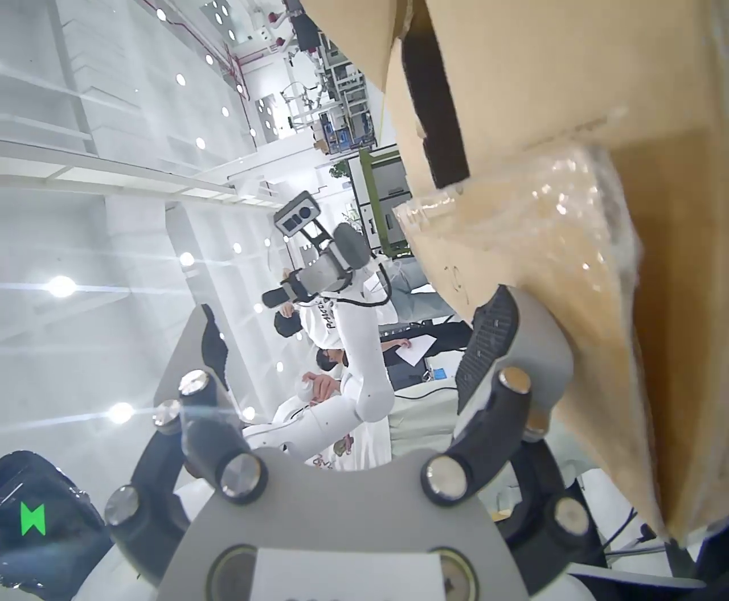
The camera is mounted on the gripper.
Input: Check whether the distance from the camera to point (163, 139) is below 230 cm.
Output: No.
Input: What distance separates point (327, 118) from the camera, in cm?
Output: ~519.8 cm.
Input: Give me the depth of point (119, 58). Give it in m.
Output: ~3.471 m.
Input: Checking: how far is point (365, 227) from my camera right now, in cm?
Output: ~191.6 cm.
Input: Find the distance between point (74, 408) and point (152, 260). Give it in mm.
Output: ~2066 mm.
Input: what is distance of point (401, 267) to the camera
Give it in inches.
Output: ~72.1 in.
